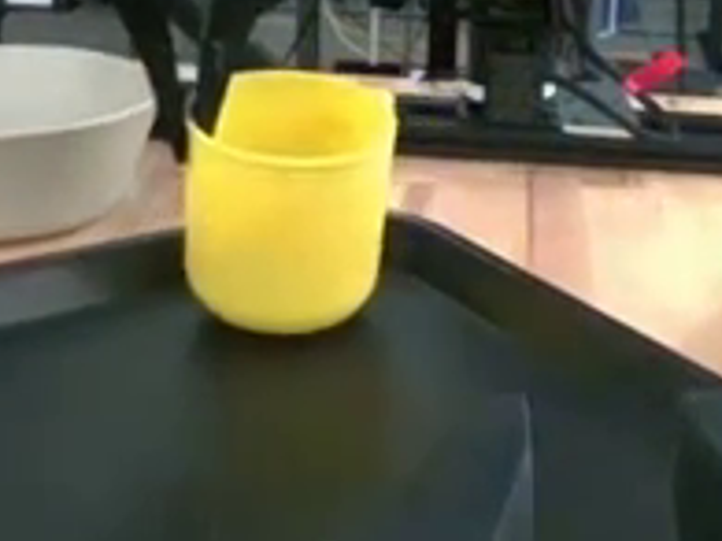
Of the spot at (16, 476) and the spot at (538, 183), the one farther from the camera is the spot at (538, 183).
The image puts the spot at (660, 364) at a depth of 0.461m.
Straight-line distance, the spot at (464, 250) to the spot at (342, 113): 0.086m.
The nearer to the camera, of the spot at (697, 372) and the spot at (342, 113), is the spot at (697, 372).
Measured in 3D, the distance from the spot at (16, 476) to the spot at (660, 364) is 0.238m.
